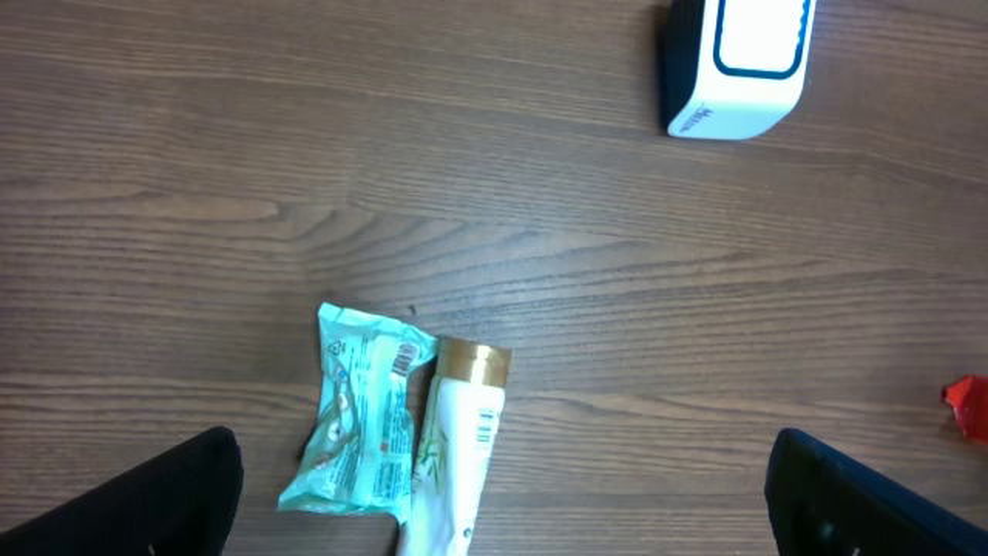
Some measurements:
the teal packet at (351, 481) lateral position vs fingertips = 8.9 centimeters left
TCP vertical move in camera frame for the teal packet = Down
